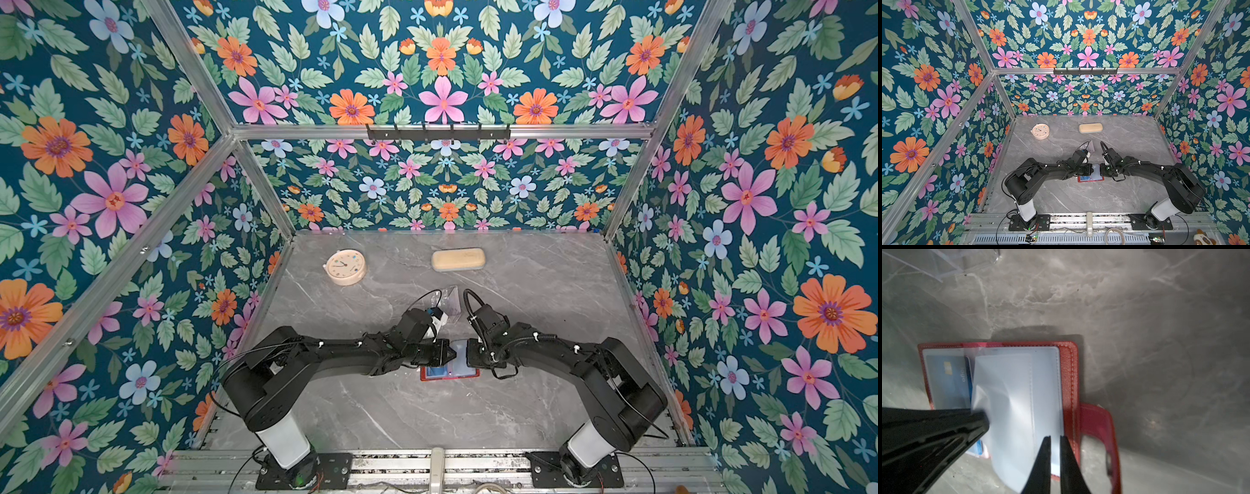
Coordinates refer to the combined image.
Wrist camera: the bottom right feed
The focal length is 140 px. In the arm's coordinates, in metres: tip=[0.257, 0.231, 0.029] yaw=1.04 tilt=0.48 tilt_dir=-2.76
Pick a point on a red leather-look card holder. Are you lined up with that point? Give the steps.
Red leather-look card holder: at (1068, 375)
Going straight down, the gripper lands at: (1057, 433)
Offset right in the picture ≈ 0.007 m
Offset up in the picture ≈ 0.041 m
Picture right, in the arm's axes = (cos(yaw), sin(yaw)) = (cos(1.04), sin(1.04)) = (0.506, 0.862)
Picture up, in the arm's axes = (-sin(yaw), cos(yaw)) = (-0.862, 0.506)
Move = offset right × picture right + offset up × picture up = 0.007 × (0.506, 0.862) + 0.041 × (-0.862, 0.506) = (-0.032, 0.027) m
Goal = tip + move = (0.257, 0.231) + (-0.032, 0.027) = (0.225, 0.258) m
Distance to move = √((-0.032)² + 0.027²) = 0.042 m
Lined up (within 0.02 m)? 0.042 ≥ 0.02, so no
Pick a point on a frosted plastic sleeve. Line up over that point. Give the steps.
Frosted plastic sleeve: at (1008, 393)
Going straight down, the gripper lands at: (1057, 433)
Offset right in the picture ≈ -0.040 m
Offset up in the picture ≈ 0.024 m
Picture right, in the arm's axes = (cos(yaw), sin(yaw)) = (cos(1.04), sin(1.04)) = (0.506, 0.862)
Picture up, in the arm's axes = (-sin(yaw), cos(yaw)) = (-0.862, 0.506)
Move = offset right × picture right + offset up × picture up = -0.040 × (0.506, 0.862) + 0.024 × (-0.862, 0.506) = (-0.041, -0.022) m
Goal = tip + move = (0.257, 0.231) + (-0.041, -0.022) = (0.216, 0.209) m
Distance to move = √((-0.041)² + (-0.022)²) = 0.047 m
Lined up before moving (within 0.02 m)? 0.047 ≥ 0.02, so no
